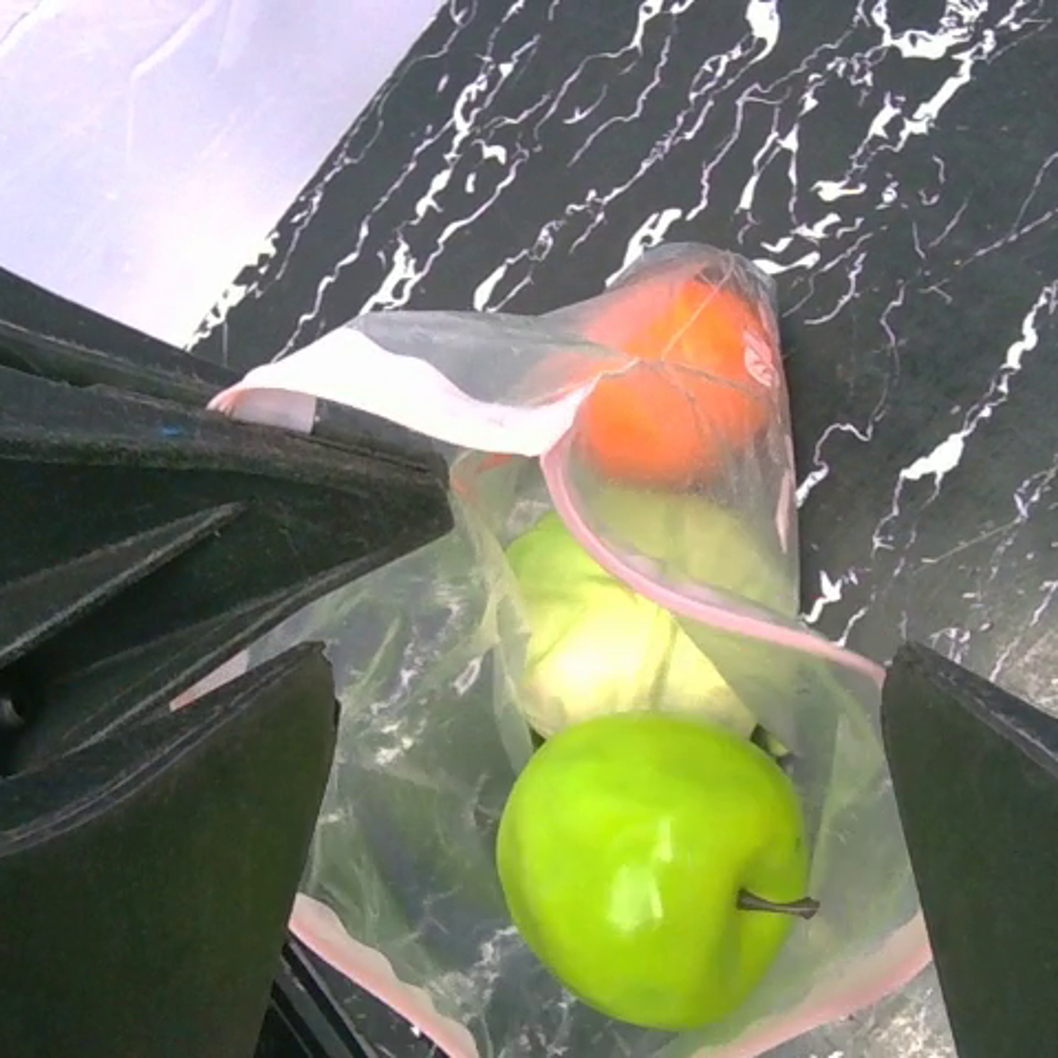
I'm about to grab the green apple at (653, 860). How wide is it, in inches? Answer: 2.9 in
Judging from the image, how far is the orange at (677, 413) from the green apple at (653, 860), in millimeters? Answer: 154 mm
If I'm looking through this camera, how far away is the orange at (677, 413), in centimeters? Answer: 31.9 cm
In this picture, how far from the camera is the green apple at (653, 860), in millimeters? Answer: 216 mm
